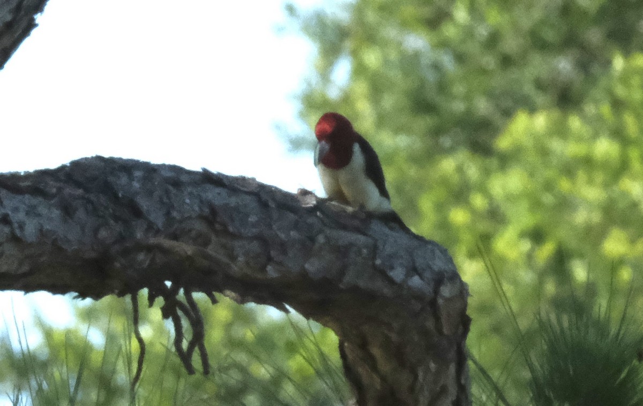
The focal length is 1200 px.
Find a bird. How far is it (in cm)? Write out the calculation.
Location: (350, 167)
Edges: (319, 119), (405, 228)
Apparent span = sqrt((405 - 319)^2 + (228 - 119)^2) = 139 px
Actual span ≈ 19.6 cm
Depth = focal length * actual span / apparent span = 1200 * 19.6 / 139 = 169.2 cm
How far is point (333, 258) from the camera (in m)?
1.264
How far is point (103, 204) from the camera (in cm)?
115.9
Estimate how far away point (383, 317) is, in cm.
131.2
